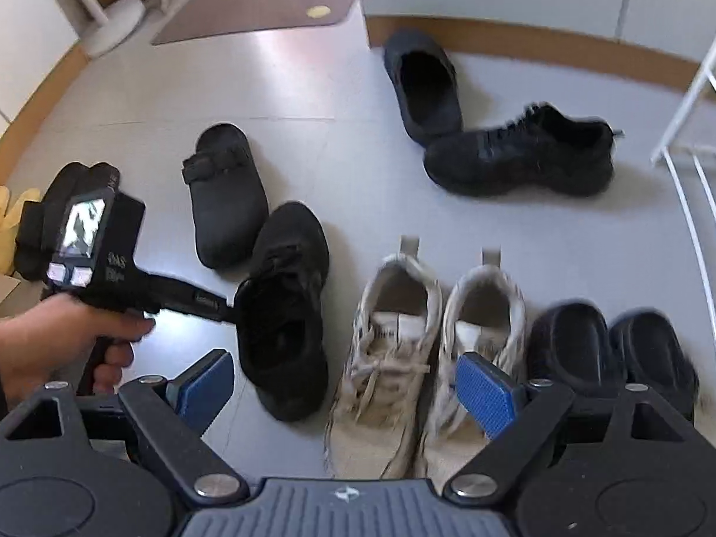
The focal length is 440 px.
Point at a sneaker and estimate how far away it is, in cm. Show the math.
Location: (370, 426)
Edges: (350, 352), (429, 369)
Size in pixels = √((429 − 350)² + (369 − 352)²) = 81 px
Real size ≈ 8.3 cm
Distance = focal length × real size ÷ size in pixels = 440 × 8.3 ÷ 81 = 45.1 cm
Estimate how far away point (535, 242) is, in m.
0.574
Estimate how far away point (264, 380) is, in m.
0.448
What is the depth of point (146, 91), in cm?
93.5
